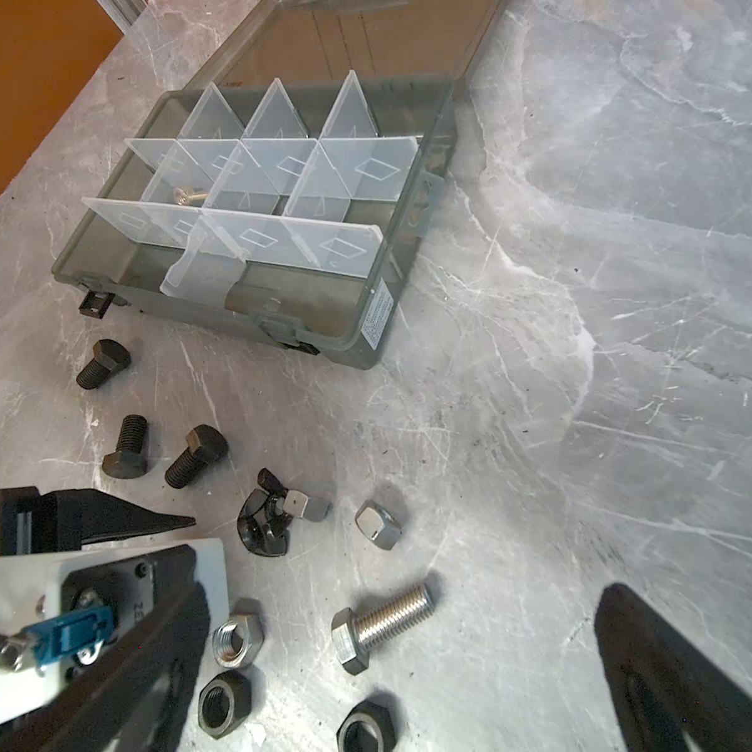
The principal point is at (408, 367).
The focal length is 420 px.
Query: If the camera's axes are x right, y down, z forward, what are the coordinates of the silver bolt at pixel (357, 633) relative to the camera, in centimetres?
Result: (-2.0, 12.2, 20.4)
